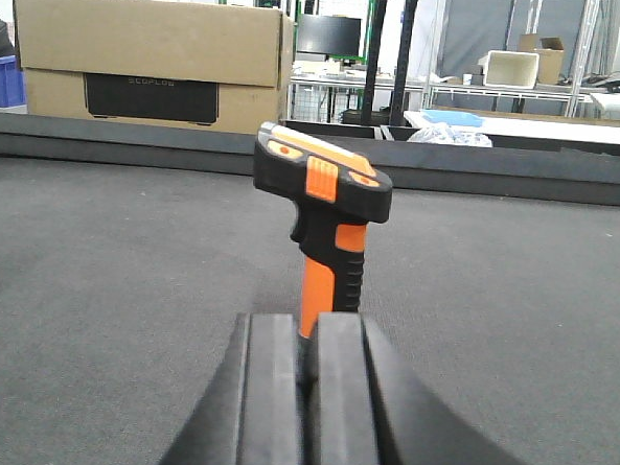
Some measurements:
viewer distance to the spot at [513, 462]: 7.3 cm
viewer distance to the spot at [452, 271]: 59.4 cm
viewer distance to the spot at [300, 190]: 33.3 cm
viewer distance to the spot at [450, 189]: 92.8 cm
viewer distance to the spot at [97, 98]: 93.7 cm
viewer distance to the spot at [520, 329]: 47.9 cm
